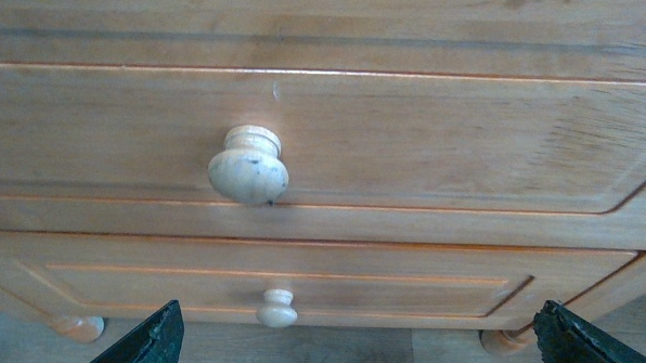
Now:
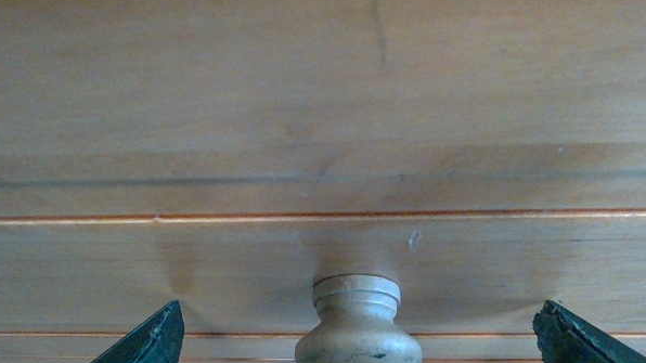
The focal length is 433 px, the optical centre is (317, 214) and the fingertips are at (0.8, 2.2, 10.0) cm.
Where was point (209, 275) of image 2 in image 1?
[158, 122]
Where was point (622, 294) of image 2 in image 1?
[429, 154]
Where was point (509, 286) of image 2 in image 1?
[351, 142]
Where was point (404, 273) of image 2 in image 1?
[279, 125]
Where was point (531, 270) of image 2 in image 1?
[356, 125]
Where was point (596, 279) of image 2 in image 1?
[400, 136]
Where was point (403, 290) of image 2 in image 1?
[283, 143]
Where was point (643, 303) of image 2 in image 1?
[443, 166]
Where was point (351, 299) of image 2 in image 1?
[246, 138]
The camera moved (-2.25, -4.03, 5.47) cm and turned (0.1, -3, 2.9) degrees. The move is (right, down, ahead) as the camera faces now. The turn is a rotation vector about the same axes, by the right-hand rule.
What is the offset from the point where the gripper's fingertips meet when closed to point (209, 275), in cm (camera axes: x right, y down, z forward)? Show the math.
In image 1: (158, 122)
Lens distortion: small
Without the rotation = (158, 122) rotated by (-0.1, 3, -2.9) degrees = (179, 132)
Disparity in y = 132 - 275 = -143 px
Pixels from centre = 132 - 214 = -82 px
Depth = (focal length × move down - pixels from centre × move ahead) / disparity = (433 × (-4.03) - (-82) × 5.47) / (-143) = (-1744.99 - (-448.54)) / (-143) = -1296.45 / (-143) = 9.1 cm
Right of the camera = (x - centre x) × depth / focal length = (209 - 317) × 9.1 / 433 = -2.3 cm
Down from the camera = (y - centre y) × depth / focal length = (275 - 214) × 9.1 / 433 = 1.3 cm
Offset = (right, down, depth) - fingertips = (-2.3, 1.3, 9.1) - (0.8, 2.2, 10.0) = (-3.1, -0.9, -0.9) cm
Between the fingers? maybe
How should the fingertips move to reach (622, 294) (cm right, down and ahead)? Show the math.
In image 1: (429, 154)
Lens distortion: small
Without the rotation = (429, 154) rotated by (-0.1, 3, -2.9) degrees = (450, 148)
Disparity in x = 450 - 622 = -172 px
Pixels from centre = 450 - 317 = 133 px
Depth = (focal length × move right - pixels from centre × move ahead) / disparity = (433 × (-2.25) - 133 × 5.47) / (-172) = (-974.25 - 727.51) / (-172) = -1701.76 / (-172) = 9.9 cm
Right of the camera = (x - centre x) × depth / focal length = (622 - 317) × 9.9 / 433 = 7.0 cm
Down from the camera = (y - centre y) × depth / focal length = (294 - 214) × 9.9 / 433 = 1.8 cm
Offset = (right, down, depth) - fingertips = (7.0, 1.8, 9.9) - (0.8, 2.2, 10.0) = (6.2, -0.4, -0.1) cm
Between the fingers? no
